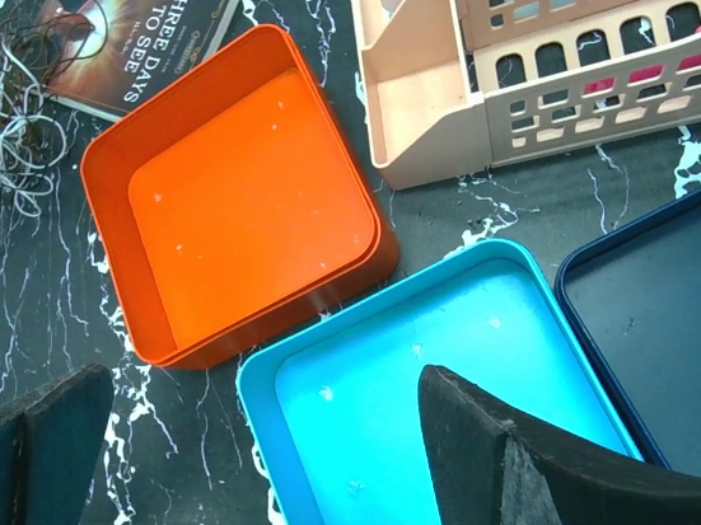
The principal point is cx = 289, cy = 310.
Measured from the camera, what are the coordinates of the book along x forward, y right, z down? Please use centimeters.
[46.7, -11.4, -23.3]
